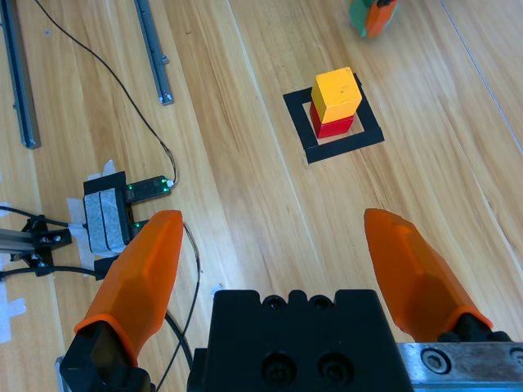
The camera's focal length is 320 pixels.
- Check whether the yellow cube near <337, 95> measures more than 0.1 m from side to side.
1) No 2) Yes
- 1) No
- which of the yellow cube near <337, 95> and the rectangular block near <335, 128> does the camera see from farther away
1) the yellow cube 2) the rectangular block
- 2) the rectangular block
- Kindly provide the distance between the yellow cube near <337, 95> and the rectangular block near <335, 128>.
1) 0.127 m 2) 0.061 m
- 2) 0.061 m
